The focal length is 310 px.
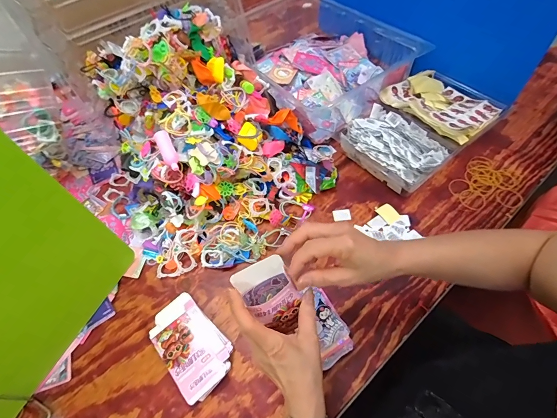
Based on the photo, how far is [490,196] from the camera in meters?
0.603

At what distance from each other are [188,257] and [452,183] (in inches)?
21.16

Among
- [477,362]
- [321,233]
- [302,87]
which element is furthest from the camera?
[302,87]

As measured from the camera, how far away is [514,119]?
70.5 centimetres

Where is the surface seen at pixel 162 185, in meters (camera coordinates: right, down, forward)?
(-0.219, -0.045, 0.593)

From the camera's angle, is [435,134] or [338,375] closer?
[338,375]

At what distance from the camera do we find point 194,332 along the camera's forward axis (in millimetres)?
503

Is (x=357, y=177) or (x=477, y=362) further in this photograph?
(x=357, y=177)

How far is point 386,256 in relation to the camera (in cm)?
37.7

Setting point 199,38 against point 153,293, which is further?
point 199,38

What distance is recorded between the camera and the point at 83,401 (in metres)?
0.479

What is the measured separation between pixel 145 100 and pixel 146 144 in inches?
3.50

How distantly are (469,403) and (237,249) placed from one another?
42.8 centimetres

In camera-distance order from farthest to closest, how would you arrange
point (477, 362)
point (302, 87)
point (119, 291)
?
point (302, 87)
point (119, 291)
point (477, 362)

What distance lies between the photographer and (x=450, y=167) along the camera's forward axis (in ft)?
2.142

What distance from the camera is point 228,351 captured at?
488 mm

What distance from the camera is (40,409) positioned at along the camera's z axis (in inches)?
18.86

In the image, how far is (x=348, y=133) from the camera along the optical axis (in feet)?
2.154

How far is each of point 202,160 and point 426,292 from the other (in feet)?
1.473

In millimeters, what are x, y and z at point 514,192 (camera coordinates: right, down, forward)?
(452, -31, 604)

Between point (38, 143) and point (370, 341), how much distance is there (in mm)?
722

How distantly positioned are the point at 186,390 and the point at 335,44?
2.801 ft

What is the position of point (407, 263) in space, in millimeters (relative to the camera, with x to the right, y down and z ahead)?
(156, 66, 380)
